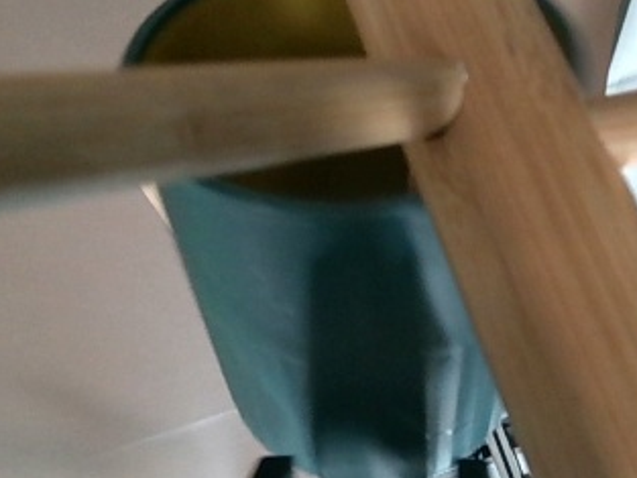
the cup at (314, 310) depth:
0.112 m
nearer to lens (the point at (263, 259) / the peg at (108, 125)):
The peg at (108, 125)
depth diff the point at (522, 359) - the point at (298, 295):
-0.024 m
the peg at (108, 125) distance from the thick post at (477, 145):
0.046 m
